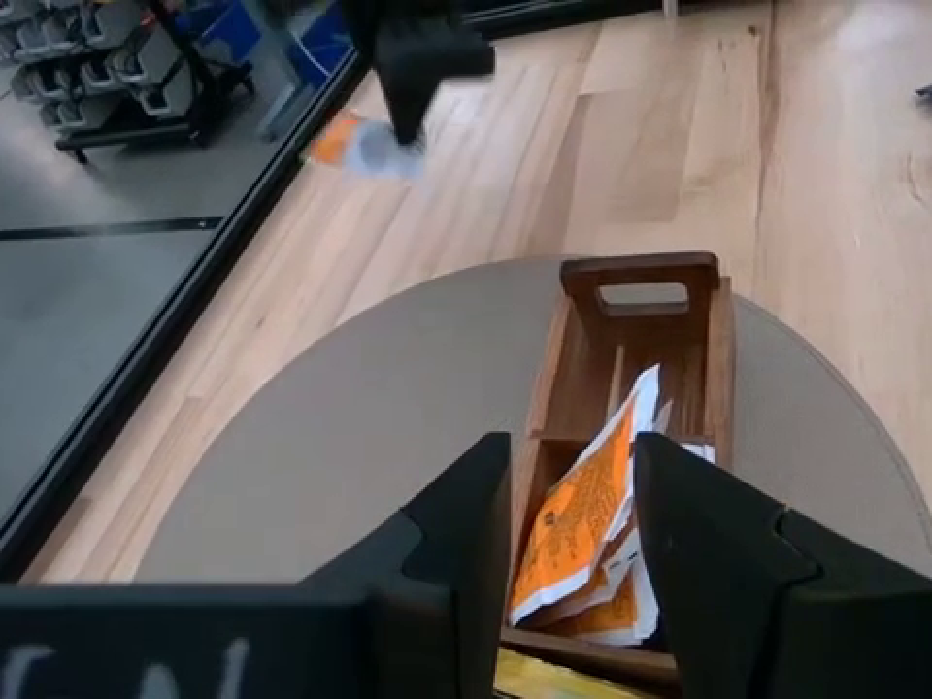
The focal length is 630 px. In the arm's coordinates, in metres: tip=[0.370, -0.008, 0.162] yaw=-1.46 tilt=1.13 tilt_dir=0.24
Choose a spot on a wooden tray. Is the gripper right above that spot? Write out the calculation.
Wooden tray: pixel (639, 292)
Where the gripper would land: (655, 670)
Offset right in the picture: about 0.018 m (measured parallel to the ground, though from here the point appears left of the landing spot)
Offset up in the picture: about 0.167 m
Picture right, in the arm's axes = (cos(yaw), sin(yaw)) = (cos(-1.46), sin(-1.46)) = (0.111, -0.994)
Picture up, in the arm's axes = (-sin(yaw), cos(yaw)) = (0.994, 0.111)
Move = offset right * picture right + offset up * picture up = 0.018 * (0.111, -0.994) + 0.167 * (0.994, 0.111) = (0.168, 0.001) m
Target = tip + move = (0.370, -0.008) + (0.168, 0.001) = (0.538, -0.007) m
Length of the move = sqrt(0.168^2 + 0.001^2) = 0.168 m
Lined up (within 0.02 m)? 0.168 >= 0.02, so no
